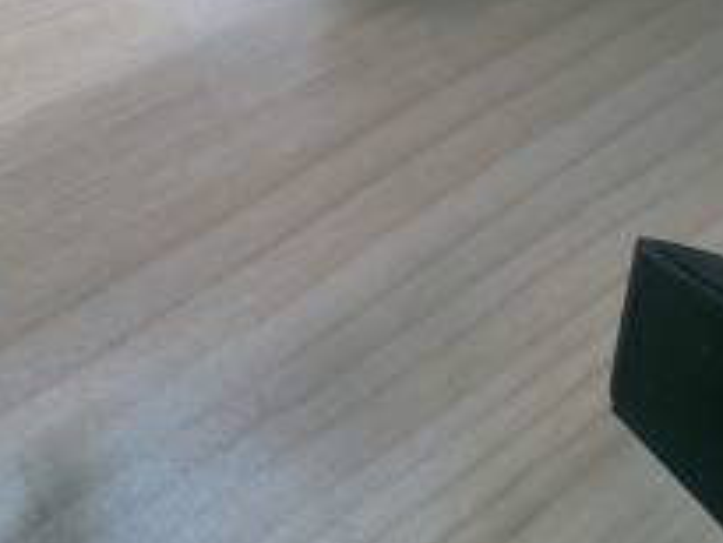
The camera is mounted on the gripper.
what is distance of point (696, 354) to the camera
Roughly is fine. Approximately 9 cm.
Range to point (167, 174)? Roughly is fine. Approximately 15 cm.
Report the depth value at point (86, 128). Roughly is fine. Approximately 15 cm.
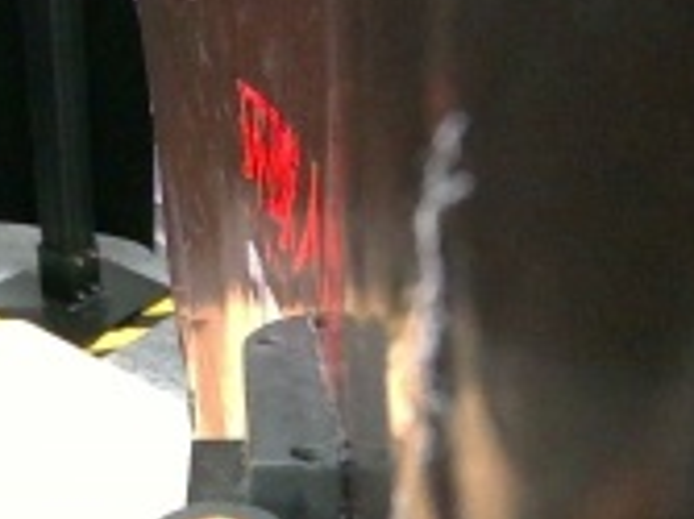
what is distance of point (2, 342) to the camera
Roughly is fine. Approximately 69 cm.
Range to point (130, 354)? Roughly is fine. Approximately 172 cm.
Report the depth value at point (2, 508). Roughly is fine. Approximately 54 cm.
